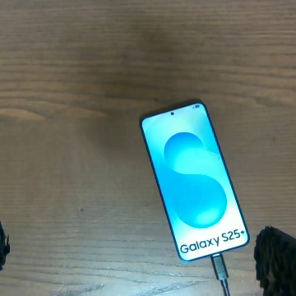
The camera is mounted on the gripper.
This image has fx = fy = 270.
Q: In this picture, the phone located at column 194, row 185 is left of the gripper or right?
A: For the phone located at column 194, row 185, it's right.
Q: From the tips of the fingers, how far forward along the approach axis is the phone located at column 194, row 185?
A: About 16.4 cm.
